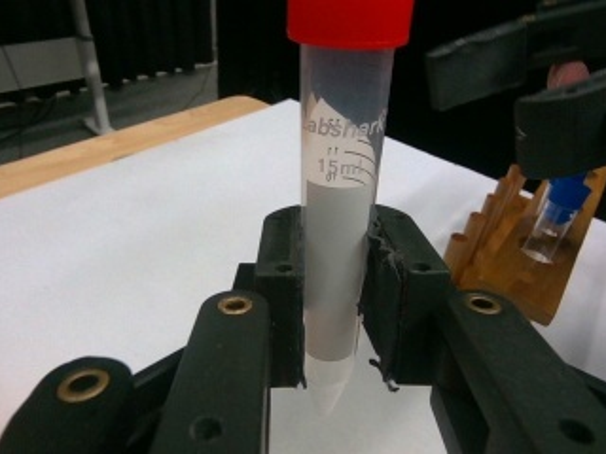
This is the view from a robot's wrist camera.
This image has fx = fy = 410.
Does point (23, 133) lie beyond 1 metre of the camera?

Yes.

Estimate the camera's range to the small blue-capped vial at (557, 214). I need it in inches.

Maybe 8.1 inches.

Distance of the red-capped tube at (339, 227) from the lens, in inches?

Its depth is about 3.1 inches.

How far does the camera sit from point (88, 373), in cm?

Depth: 6.1 centimetres.

